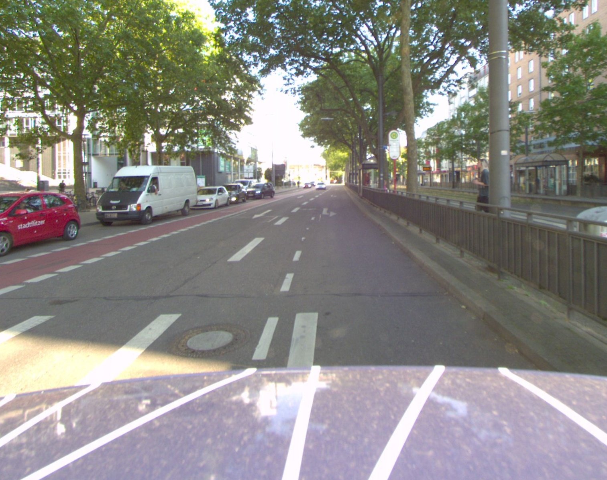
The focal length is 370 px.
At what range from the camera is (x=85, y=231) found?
14.4 m

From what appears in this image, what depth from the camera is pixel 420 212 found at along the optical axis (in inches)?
351

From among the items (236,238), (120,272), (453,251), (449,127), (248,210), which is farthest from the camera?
(449,127)

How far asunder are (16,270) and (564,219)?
17991mm

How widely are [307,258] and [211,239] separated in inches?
170

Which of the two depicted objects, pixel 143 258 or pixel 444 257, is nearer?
pixel 444 257

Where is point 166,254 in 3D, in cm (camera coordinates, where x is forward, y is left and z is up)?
(915, 331, -32)

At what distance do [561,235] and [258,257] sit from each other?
608 centimetres

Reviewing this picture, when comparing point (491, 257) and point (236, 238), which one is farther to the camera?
point (236, 238)

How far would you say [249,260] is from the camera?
8.06 m

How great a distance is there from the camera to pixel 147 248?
1008 centimetres

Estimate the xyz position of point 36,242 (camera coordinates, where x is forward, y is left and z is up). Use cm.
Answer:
(983, 690, -1)

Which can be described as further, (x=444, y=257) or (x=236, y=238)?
(x=236, y=238)

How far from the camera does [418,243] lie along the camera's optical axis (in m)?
8.61

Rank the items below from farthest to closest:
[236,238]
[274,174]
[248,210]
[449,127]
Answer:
[274,174] > [449,127] > [248,210] > [236,238]

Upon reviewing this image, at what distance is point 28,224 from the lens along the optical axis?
9527 millimetres

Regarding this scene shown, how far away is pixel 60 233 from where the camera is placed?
1068 centimetres

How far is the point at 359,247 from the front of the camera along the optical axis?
360 inches

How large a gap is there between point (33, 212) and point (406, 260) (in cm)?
971

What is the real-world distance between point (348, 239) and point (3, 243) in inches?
328

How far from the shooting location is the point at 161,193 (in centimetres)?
1609

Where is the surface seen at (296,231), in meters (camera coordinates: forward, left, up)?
(12.25, 0.22, 0.32)

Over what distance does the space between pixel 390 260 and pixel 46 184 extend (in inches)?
2222
